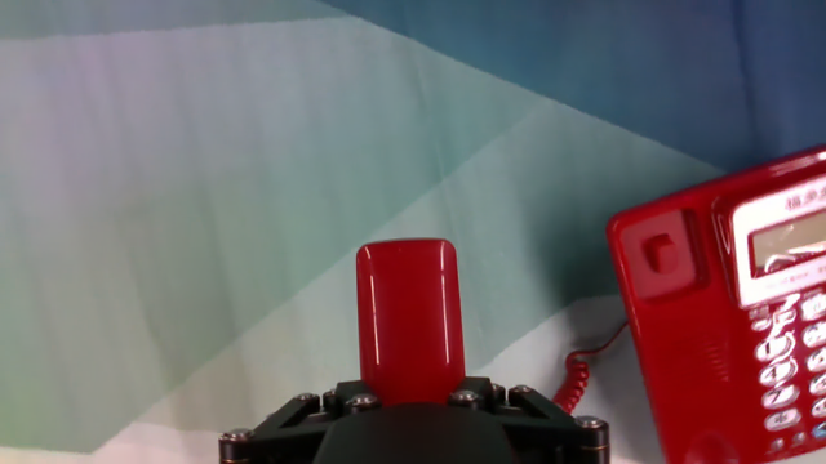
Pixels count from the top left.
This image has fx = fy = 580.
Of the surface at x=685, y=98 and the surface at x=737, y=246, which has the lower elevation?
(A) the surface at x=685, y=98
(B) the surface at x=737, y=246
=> A
